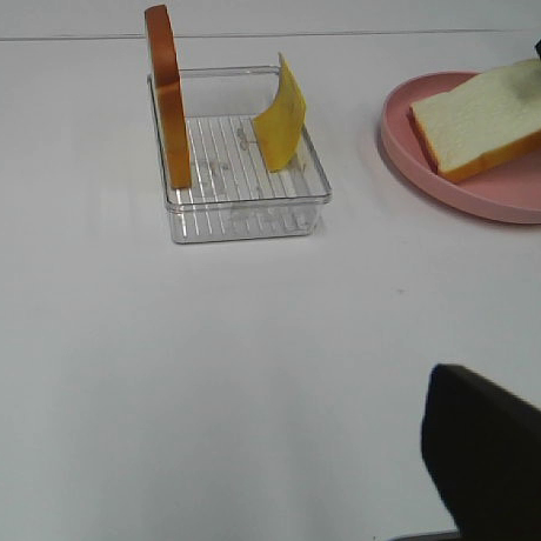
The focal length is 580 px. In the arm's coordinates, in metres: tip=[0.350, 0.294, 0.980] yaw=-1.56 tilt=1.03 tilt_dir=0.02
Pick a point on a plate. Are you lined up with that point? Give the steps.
Plate: pixel (475, 200)
Where the gripper would land if lowered vertically: below the picture
Error right in the picture: about 0.241 m
Error up in the picture: about 0.286 m
Picture right, in the arm's axes = (cos(yaw), sin(yaw)) = (cos(-1.56), sin(-1.56)) = (0.011, -1.000)
Picture up, in the arm's axes = (-sin(yaw), cos(yaw)) = (1.000, 0.011)
Move = error right * picture right + error up * picture up = 0.241 * (0.011, -1.000) + 0.286 * (1.000, 0.011) = (0.289, -0.238) m
Target = tip + move = (0.350, 0.294) + (0.289, -0.238) = (0.639, 0.056) m
Distance to move = sqrt(0.289^2 + (-0.238)^2) = 0.374 m
Lined up (within 0.02 m)? 0.374 >= 0.02, so no
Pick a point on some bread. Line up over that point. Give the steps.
Bread: pixel (160, 94)
Where the gripper would land if lowered vertically: below the picture
Error right in the picture: about -0.020 m
Error up in the picture: about 0.323 m
Picture right, in the arm's axes = (cos(yaw), sin(yaw)) = (cos(-1.56), sin(-1.56)) = (0.011, -1.000)
Picture up, in the arm's axes = (-sin(yaw), cos(yaw)) = (1.000, 0.011)
Move = error right * picture right + error up * picture up = -0.020 * (0.011, -1.000) + 0.323 * (1.000, 0.011) = (0.323, 0.024) m
Target = tip + move = (0.350, 0.294) + (0.323, 0.024) = (0.673, 0.318) m
Distance to move = sqrt(0.323^2 + 0.024^2) = 0.324 m
Lined up before the move (within 0.02 m)? 0.324 >= 0.02, so no
